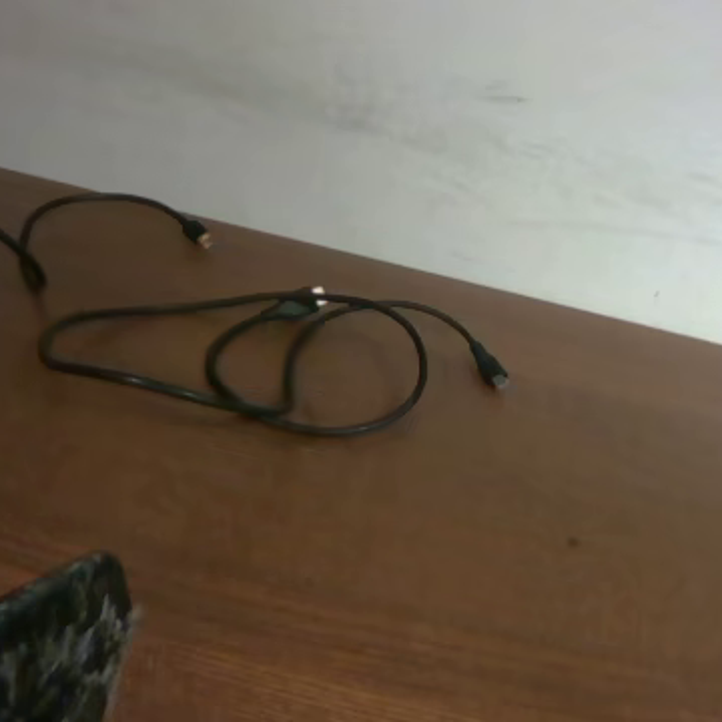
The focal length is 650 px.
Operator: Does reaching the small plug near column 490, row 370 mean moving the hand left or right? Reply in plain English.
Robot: From the hand's current position, the small plug near column 490, row 370 is to the right.
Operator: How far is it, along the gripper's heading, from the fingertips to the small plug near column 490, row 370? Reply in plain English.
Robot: Measured along the approach axis, the fingertips are short of the small plug near column 490, row 370 by 36.1 cm.
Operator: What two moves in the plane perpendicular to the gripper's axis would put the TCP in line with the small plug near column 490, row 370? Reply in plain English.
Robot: To center the small plug near column 490, row 370 on the tool axis, the gripper moves 2.5 cm right and 14.5 cm down.
